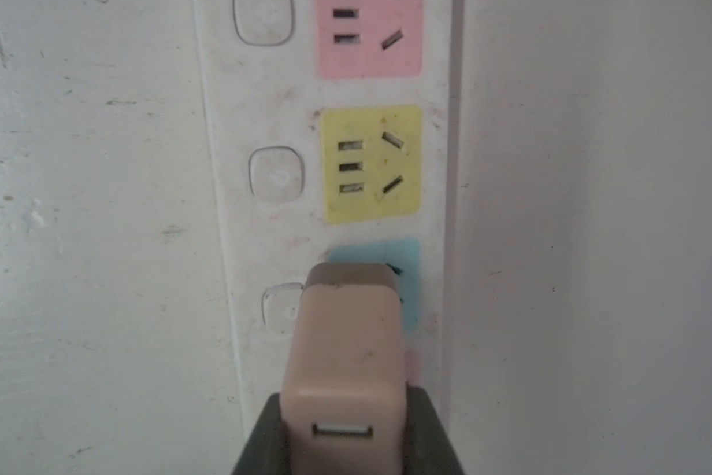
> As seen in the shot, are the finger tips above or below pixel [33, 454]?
above
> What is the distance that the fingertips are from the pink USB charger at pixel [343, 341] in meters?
0.022
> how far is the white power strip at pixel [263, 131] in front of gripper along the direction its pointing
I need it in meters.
0.053
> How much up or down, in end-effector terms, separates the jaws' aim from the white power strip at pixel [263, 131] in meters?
up: 0.049
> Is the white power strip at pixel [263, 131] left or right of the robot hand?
left
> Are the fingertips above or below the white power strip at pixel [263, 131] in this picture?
below
